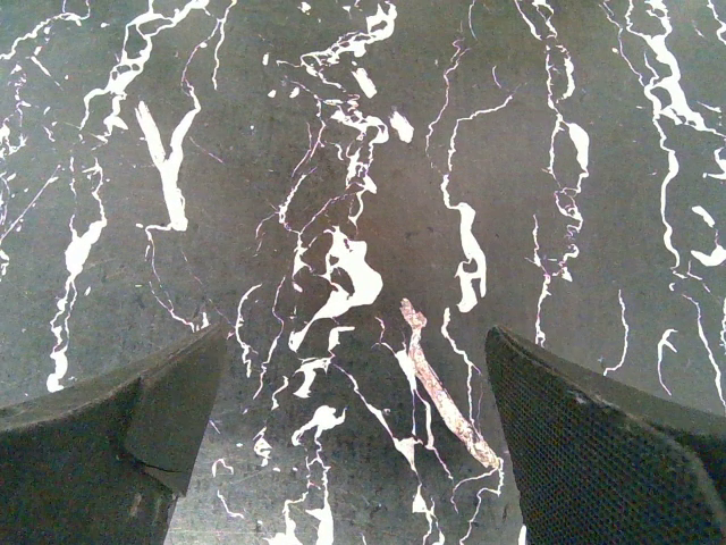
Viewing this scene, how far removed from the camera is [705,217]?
204 mm

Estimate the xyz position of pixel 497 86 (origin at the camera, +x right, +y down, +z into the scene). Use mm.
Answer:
(70, -99, 231)

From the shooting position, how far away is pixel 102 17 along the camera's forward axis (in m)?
0.253

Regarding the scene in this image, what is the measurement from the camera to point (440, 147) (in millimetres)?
219

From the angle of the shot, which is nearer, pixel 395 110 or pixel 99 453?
pixel 99 453

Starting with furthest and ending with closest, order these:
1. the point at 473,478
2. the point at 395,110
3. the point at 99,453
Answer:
the point at 395,110, the point at 473,478, the point at 99,453

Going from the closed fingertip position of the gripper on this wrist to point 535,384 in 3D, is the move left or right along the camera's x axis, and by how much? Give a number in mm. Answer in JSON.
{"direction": "right", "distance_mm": 45}

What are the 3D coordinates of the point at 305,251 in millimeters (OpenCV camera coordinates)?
(-26, -12, 202)

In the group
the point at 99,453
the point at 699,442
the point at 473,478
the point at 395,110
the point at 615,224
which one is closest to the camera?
the point at 699,442

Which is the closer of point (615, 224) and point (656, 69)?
point (615, 224)

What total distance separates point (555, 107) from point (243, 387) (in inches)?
7.99

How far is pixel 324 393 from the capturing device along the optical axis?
18.1 cm

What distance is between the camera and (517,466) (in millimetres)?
121

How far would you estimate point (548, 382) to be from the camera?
10.1cm

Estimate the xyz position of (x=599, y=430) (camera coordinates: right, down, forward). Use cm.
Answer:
(4.3, 2.8, 8.0)

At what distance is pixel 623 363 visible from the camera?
18.2cm

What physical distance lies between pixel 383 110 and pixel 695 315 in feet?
0.561

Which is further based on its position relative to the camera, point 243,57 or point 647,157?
point 243,57

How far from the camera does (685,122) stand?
22.2 cm

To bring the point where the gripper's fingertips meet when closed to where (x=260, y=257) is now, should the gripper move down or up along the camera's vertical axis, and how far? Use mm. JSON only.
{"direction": "up", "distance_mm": 29}

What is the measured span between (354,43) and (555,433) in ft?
0.731

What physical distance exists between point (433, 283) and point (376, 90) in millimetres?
109

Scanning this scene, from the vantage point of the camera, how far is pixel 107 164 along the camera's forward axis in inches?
8.64

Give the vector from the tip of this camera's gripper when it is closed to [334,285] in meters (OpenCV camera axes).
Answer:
(-0.011, -0.016, 0.047)

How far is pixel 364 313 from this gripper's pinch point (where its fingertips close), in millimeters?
43

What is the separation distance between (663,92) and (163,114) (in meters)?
0.259

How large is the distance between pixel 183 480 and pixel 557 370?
0.097 meters
